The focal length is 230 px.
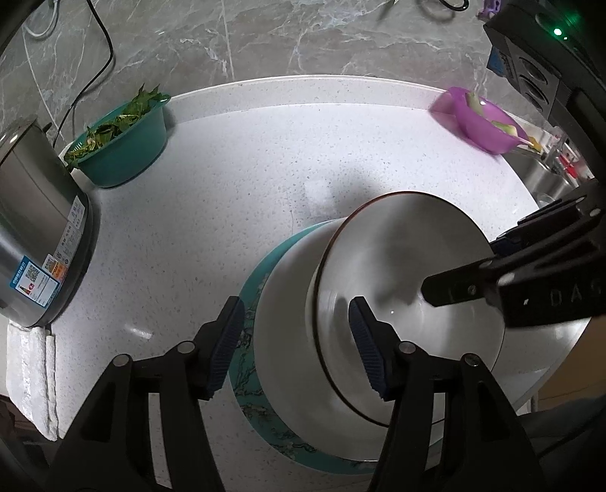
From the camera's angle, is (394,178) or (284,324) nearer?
(284,324)

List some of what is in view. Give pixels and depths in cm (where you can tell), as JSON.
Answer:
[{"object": "white plate", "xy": [284, 302], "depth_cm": 13.0}, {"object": "steel pot", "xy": [38, 246]}, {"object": "teal patterned plate", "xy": [250, 287], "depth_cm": 16.9}, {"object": "folded white cloth", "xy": [29, 370]}, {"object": "purple bowl", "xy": [484, 120]}, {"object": "sink", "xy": [545, 173]}]

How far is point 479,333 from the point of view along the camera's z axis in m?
0.101

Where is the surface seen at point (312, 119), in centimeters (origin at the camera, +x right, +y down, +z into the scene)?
(2.9, -22.4, 37.8)

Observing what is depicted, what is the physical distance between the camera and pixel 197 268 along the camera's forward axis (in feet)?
0.749

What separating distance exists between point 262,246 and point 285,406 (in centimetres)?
16.7

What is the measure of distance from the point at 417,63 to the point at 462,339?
1.723 feet

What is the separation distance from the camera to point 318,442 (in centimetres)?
8.7

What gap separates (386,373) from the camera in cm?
6.5

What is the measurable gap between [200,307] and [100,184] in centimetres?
29.9

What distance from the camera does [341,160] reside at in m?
0.313

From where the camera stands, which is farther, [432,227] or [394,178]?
[394,178]

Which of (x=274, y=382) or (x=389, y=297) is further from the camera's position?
(x=389, y=297)

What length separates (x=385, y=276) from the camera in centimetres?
13.9

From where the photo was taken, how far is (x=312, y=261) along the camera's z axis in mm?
142

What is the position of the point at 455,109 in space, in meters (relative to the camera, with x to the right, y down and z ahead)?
(0.347, -0.292, 0.359)

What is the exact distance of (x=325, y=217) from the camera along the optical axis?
26.0cm

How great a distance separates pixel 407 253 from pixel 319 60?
411 mm
